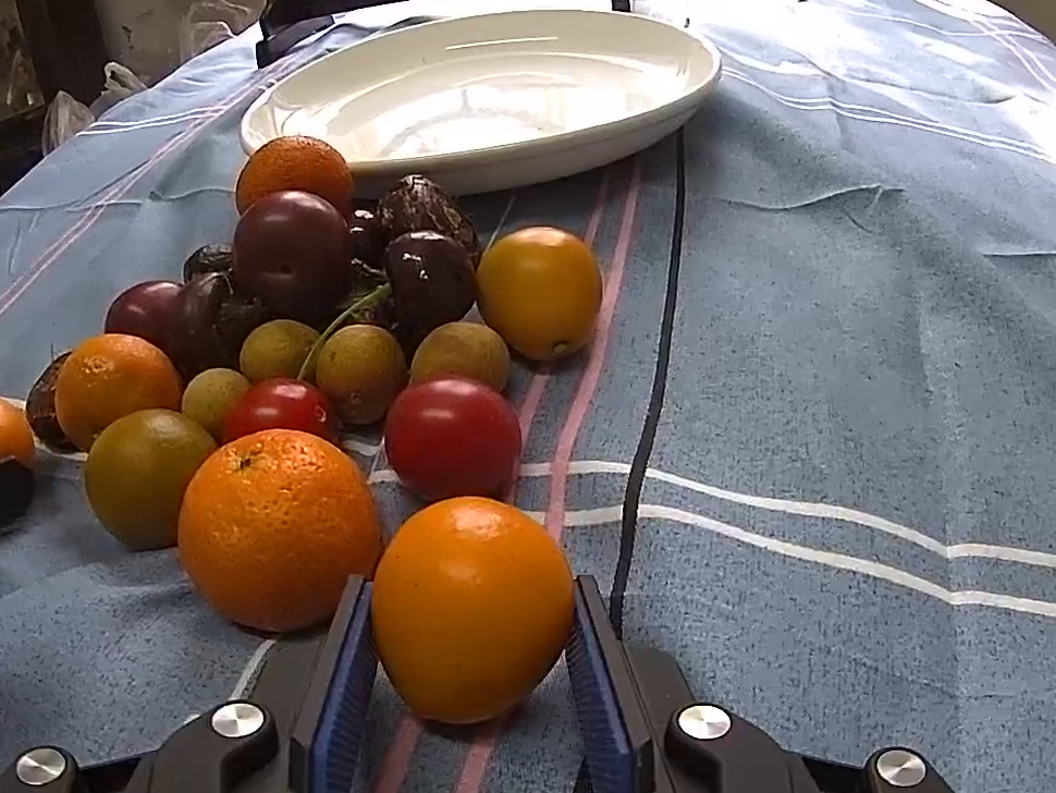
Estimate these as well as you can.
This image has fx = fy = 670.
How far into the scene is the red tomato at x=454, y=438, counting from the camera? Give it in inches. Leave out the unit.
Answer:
6.0
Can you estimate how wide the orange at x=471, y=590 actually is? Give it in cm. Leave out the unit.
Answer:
3.3
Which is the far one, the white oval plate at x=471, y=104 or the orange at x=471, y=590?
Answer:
white oval plate
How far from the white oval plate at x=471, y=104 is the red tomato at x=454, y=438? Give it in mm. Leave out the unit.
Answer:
274
